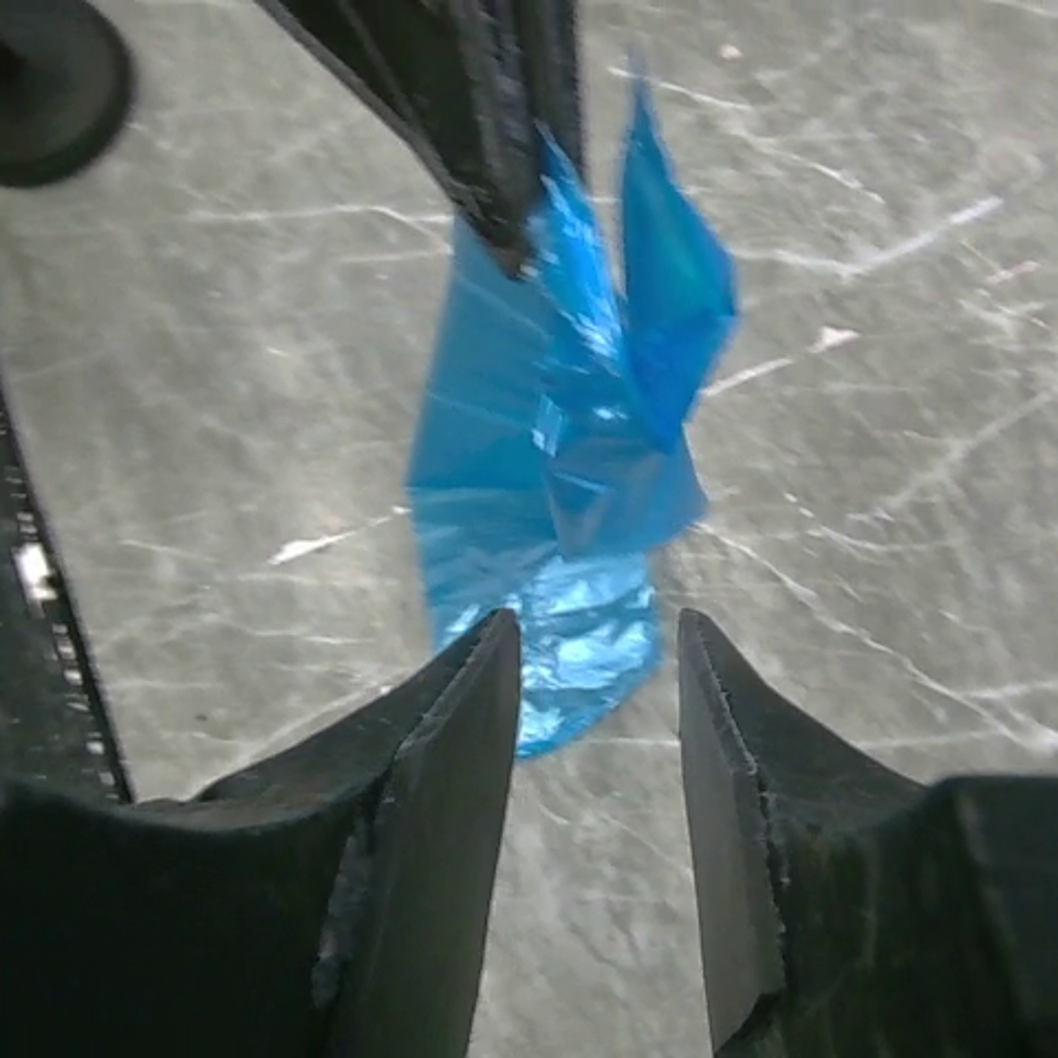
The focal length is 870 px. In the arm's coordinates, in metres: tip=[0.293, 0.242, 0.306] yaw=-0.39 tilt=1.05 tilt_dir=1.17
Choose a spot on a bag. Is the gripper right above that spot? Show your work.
Bag: pixel (589, 428)
Spot straight below the gripper: (610, 664)
Offset right in the image ≈ -0.002 m
Offset up in the image ≈ 0.034 m
Image right, in the arm's axes = (cos(yaw), sin(yaw)) = (cos(-0.39), sin(-0.39)) = (0.925, -0.380)
Image up, in the arm's axes = (-sin(yaw), cos(yaw)) = (0.380, 0.925)
Move = offset right × image right + offset up × image up = -0.002 × (0.925, -0.380) + 0.034 × (0.380, 0.925) = (0.011, 0.032) m
Target = tip + move = (0.293, 0.242) + (0.011, 0.032) = (0.304, 0.274) m
Distance to move = √(0.011² + 0.032²) = 0.034 m
Lined up (within 0.02 m)? 0.034 ≥ 0.02, so no
